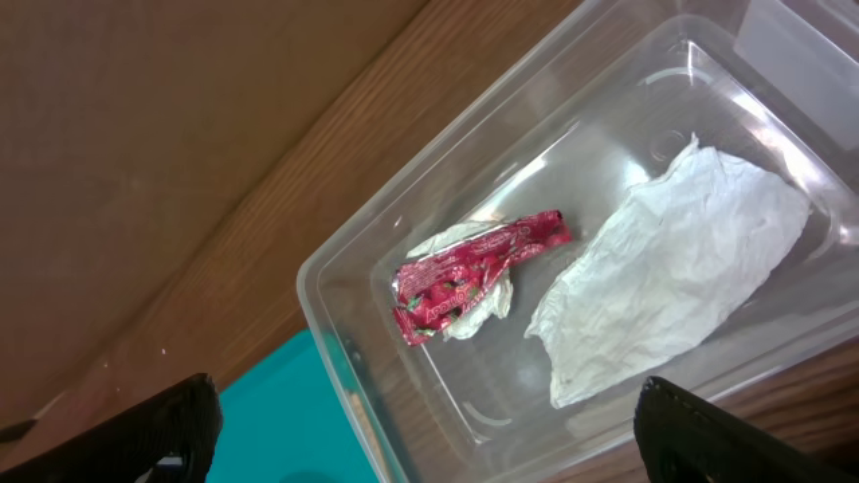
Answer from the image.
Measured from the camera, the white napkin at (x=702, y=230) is 0.262 m away.
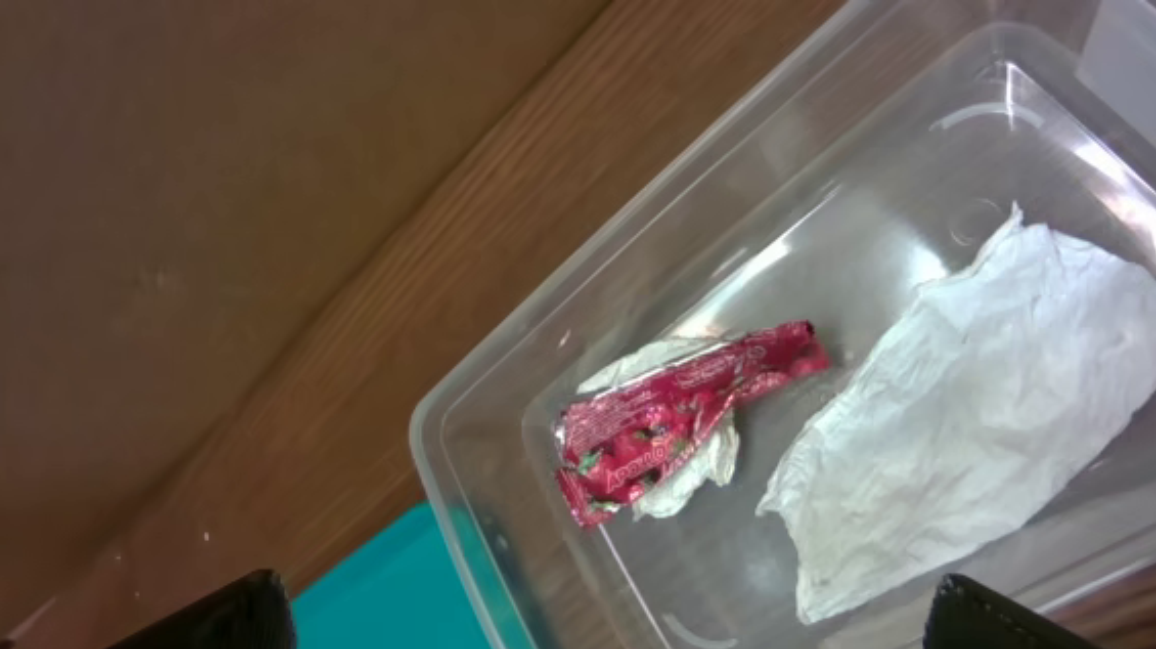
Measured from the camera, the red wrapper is 0.317 m away.
